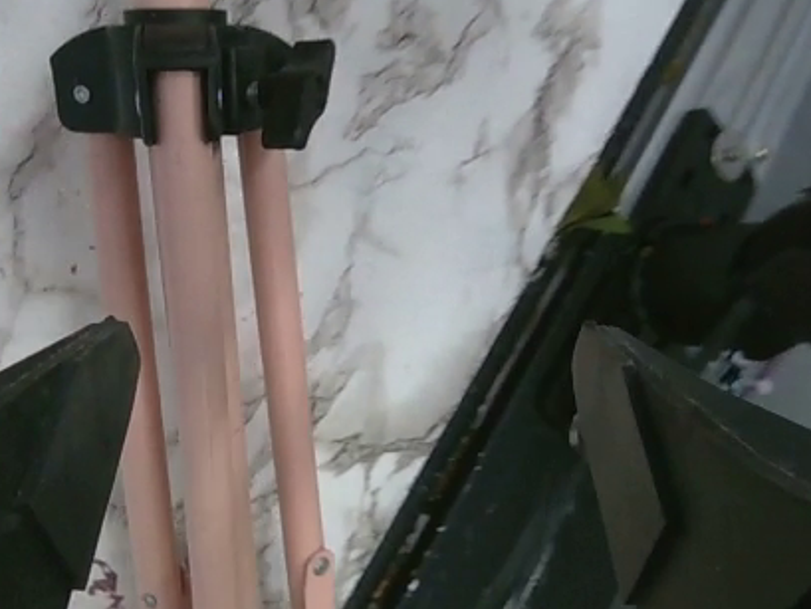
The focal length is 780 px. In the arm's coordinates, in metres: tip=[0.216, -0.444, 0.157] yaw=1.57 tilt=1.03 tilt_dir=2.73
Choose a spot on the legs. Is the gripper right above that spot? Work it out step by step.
Legs: at (195, 358)
Where the gripper would land: (138, 312)
Gap right in the picture: about -0.012 m (measured parallel to the ground, though from here the point appears right of the landing spot)
Gap up in the picture: about -0.007 m
Picture right, in the arm's axes = (cos(yaw), sin(yaw)) = (cos(1.57), sin(1.57)) = (0.001, 1.000)
Picture up, in the arm's axes = (-sin(yaw), cos(yaw)) = (-1.000, 0.001)
Move = gap right * picture right + gap up * picture up = -0.012 * (0.001, 1.000) + (-0.007) * (-1.000, 0.001) = (0.007, -0.012) m
New position = tip + move = (0.216, -0.444) + (0.007, -0.012) = (0.223, -0.456) m
Length of the move = sqrt(0.007^2 + (-0.012)^2) = 0.014 m
Lined up (within 0.02 m)? 0.014 < 0.02, so yes
